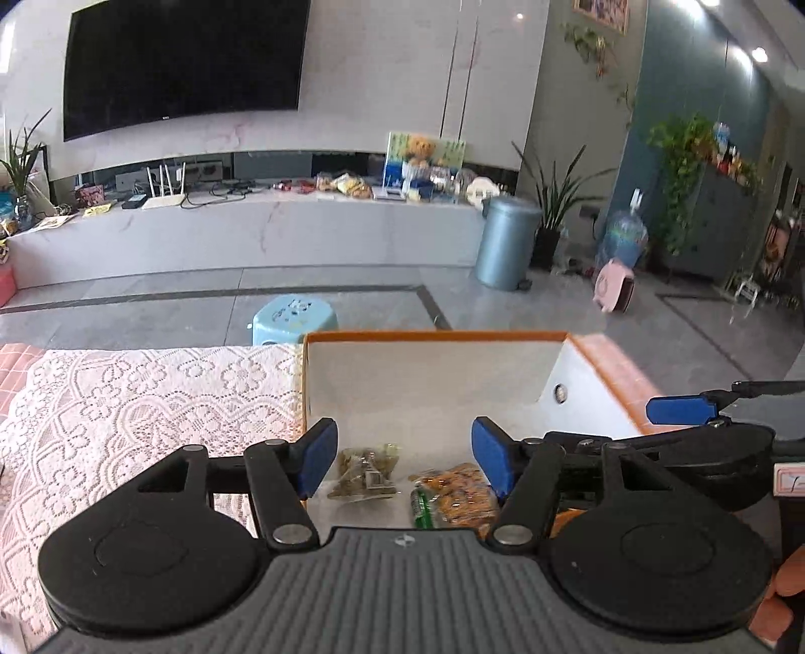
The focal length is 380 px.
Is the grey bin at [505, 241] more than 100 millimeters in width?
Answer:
yes
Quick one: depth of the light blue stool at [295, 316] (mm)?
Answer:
1025 millimeters.
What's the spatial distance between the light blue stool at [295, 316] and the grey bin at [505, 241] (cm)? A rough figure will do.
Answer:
Looks like 99 centimeters.
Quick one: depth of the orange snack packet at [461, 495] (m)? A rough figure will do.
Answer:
Close to 0.31 meters.
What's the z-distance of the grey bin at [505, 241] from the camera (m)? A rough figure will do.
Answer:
Approximately 1.57 meters.
